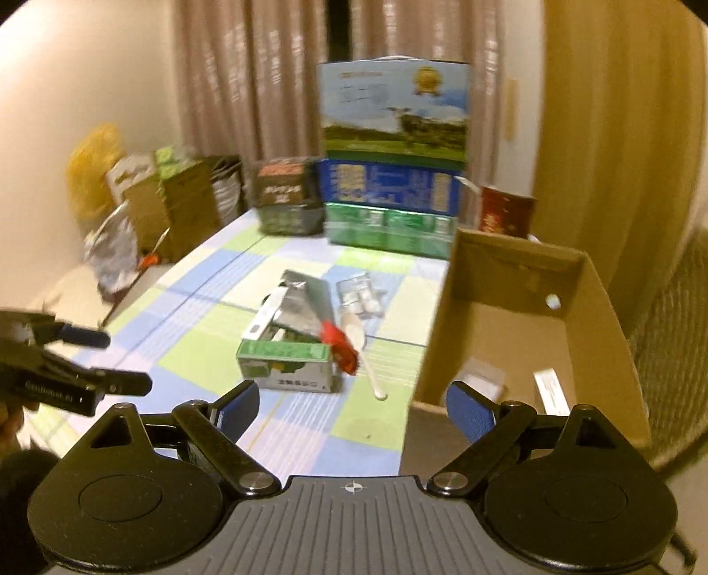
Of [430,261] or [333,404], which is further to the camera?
[430,261]

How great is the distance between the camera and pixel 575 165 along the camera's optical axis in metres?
0.585

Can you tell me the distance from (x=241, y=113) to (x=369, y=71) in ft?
4.345

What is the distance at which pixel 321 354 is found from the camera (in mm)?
372

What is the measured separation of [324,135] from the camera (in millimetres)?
566

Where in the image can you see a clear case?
[482,381]

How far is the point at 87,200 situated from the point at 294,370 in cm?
154.7

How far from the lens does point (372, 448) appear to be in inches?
12.98

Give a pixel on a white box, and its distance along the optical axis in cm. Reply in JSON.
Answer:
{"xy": [551, 392], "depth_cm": 28.3}

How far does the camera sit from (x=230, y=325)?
1.662ft

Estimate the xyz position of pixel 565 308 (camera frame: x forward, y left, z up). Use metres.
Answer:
(0.458, -0.345, -0.002)

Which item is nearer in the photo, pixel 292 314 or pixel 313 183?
pixel 292 314

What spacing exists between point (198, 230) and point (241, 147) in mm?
558

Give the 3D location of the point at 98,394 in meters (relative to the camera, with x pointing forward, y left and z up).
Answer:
(0.153, 0.154, -0.053)

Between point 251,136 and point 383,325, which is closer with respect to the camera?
point 383,325

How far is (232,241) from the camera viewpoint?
737mm

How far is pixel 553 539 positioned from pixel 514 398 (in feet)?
1.247

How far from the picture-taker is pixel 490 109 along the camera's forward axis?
1162mm

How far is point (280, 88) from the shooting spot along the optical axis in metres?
1.366
